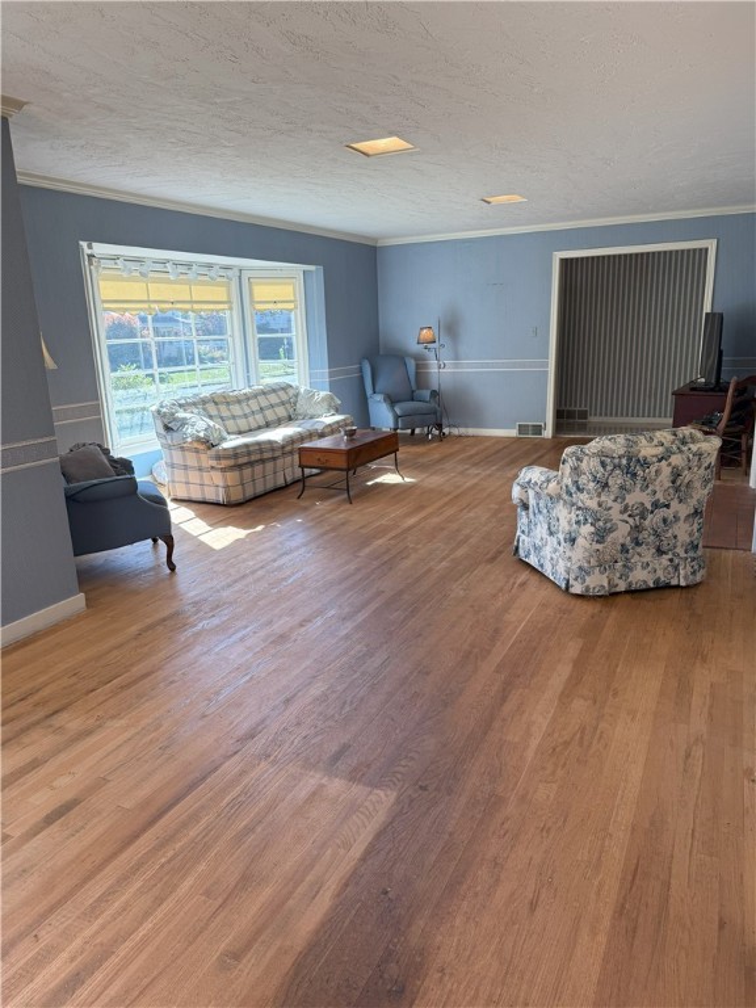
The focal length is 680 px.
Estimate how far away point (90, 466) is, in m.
4.211
